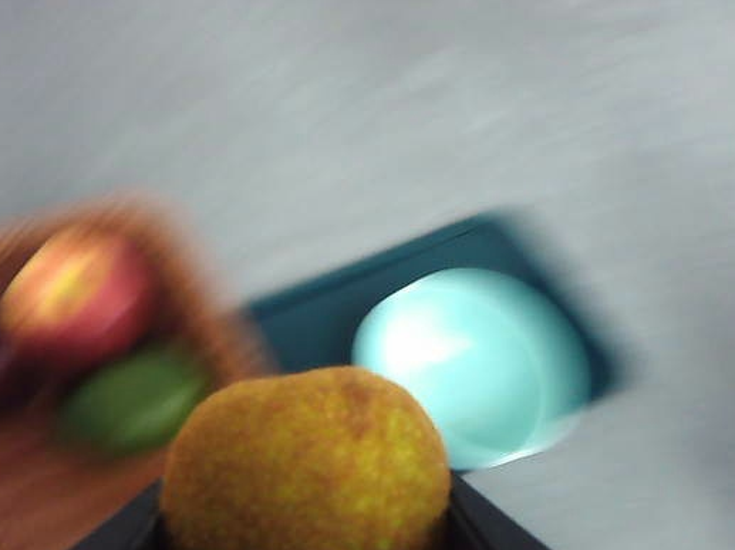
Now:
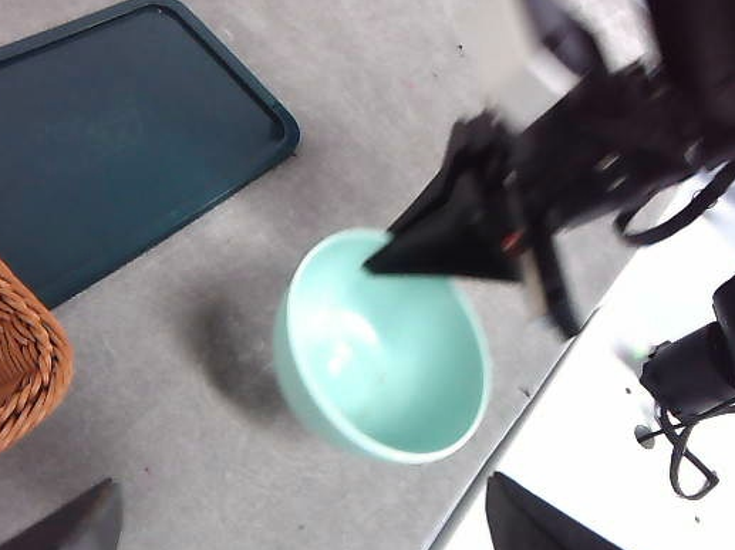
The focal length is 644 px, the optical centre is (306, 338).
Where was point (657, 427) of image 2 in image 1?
out of view
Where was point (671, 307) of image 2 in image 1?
out of view
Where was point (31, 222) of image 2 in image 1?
hidden
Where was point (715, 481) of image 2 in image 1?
out of view
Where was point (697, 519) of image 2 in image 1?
out of view
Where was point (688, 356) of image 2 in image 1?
out of view
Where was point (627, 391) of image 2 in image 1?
out of view
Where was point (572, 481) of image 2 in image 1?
out of view
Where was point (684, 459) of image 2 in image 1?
out of view
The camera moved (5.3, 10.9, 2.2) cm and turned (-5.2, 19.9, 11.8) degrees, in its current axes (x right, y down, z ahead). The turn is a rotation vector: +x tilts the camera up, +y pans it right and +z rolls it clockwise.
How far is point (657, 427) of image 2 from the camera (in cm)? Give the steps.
Match in image 1: out of view, so can't triangulate
Depth by eye ~ 50.7 cm
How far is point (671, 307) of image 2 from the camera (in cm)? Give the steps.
Match in image 1: out of view, so can't triangulate
Depth by eye ~ 58.3 cm
